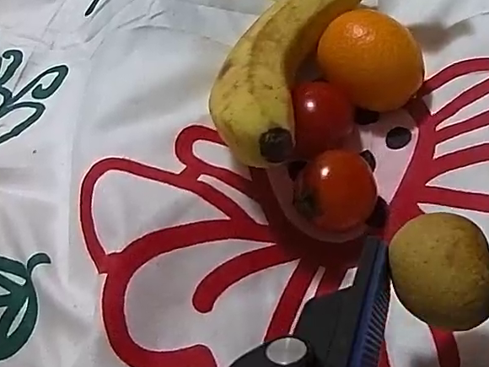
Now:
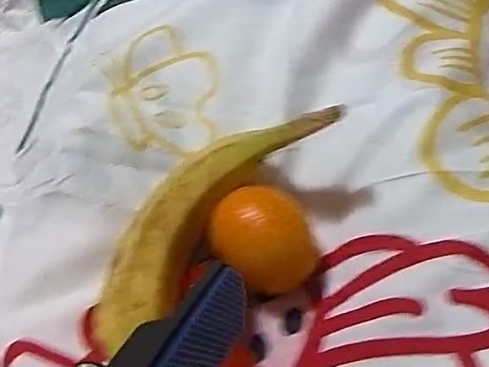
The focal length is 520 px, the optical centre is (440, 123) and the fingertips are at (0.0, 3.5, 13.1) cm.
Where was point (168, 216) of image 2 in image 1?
[280, 31]
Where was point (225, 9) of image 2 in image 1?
out of view
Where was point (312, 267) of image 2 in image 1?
[418, 86]
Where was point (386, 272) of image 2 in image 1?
out of view
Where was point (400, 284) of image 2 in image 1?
out of view
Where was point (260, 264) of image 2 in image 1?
[372, 77]
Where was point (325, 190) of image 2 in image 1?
[421, 26]
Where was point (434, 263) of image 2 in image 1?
out of view
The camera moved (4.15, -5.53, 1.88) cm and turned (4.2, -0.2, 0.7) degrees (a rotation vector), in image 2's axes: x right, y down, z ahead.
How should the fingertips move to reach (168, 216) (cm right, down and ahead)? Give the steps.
Match in image 1: (280, 31)
Lens distortion: too large to triangulate
Estimated depth ≈ 17.6 cm
Right of the camera ≈ -10.4 cm
Down from the camera ≈ 3.5 cm
Offset = (right, down, depth) − fingertips = (-10.4, 3.5, 17.6) − (0.0, 3.5, 13.1) = (-10.4, 0.0, 4.5) cm
If I closed now, would that point be between the fingertips? no
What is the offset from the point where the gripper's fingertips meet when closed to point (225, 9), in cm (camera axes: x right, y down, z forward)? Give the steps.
Match in image 1: out of view, so can't triangulate
Estimated depth ≈ 26.3 cm
Right of the camera ≈ -11.8 cm
Down from the camera ≈ -6.3 cm
Offset = (right, down, depth) − fingertips = (-11.8, -6.3, 26.3) − (0.0, 3.5, 13.1) = (-11.8, -9.8, 13.2) cm
If I closed now, would that point be between the fingertips? no
